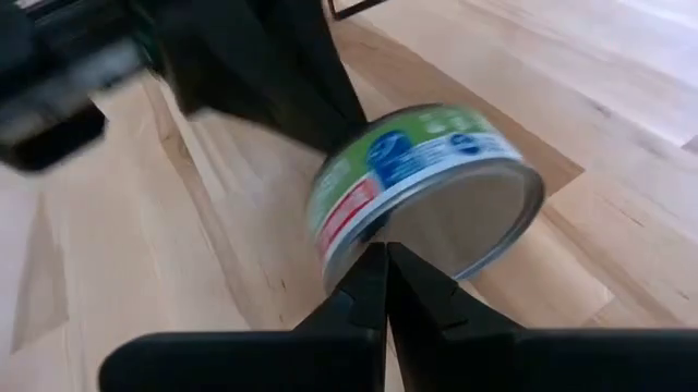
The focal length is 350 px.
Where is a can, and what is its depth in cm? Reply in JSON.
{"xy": [430, 185], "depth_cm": 9.5}
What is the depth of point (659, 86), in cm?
20.3
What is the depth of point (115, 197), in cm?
23.6
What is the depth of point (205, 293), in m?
0.183
